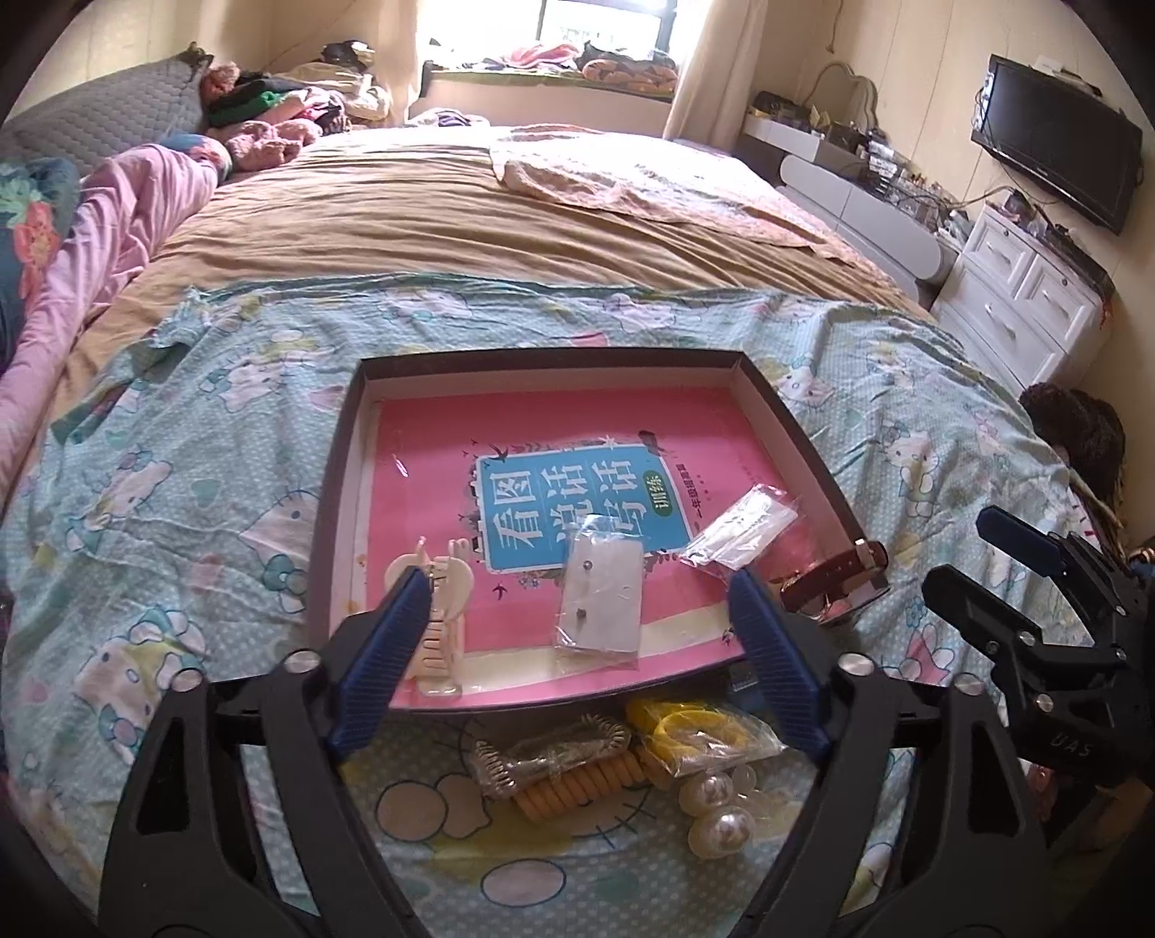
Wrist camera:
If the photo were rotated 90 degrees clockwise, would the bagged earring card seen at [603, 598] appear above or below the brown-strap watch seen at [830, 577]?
Above.
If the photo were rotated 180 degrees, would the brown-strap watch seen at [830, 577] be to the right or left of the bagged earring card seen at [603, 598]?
Left.
